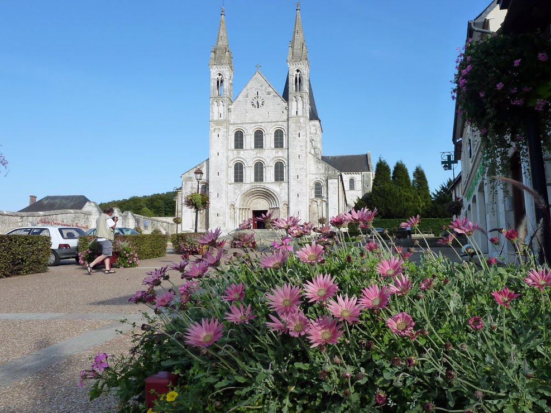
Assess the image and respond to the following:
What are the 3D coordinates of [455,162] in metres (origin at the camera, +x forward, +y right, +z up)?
(29.08, 12.98, 3.17)

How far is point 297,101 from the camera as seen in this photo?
128 ft

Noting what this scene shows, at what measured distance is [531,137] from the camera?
4.83 metres

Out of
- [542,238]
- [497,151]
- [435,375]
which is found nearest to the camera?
[435,375]

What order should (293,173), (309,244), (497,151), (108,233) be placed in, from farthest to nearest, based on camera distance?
(293,173)
(108,233)
(497,151)
(309,244)

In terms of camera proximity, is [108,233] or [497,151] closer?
[497,151]

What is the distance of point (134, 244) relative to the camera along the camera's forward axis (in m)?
14.3

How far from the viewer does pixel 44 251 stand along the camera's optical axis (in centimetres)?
1140

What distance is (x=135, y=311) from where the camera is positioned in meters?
5.81

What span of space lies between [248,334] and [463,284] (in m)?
1.17

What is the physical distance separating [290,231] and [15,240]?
10.6 metres

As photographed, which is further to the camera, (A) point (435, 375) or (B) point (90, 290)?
(B) point (90, 290)

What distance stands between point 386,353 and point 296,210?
35.2 m

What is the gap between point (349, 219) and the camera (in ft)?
6.90

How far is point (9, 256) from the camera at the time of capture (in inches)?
405

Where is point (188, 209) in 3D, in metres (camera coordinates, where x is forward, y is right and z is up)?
(38.98, -8.42, -0.29)

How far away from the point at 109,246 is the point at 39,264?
7.19ft

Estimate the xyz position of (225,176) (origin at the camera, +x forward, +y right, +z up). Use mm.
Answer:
(38972, -4802, 2893)

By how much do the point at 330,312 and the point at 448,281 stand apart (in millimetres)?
851

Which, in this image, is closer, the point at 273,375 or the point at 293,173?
the point at 273,375

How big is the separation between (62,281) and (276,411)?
30.4 ft

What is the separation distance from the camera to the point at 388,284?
1.93m

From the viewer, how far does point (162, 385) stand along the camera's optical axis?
1.86 meters
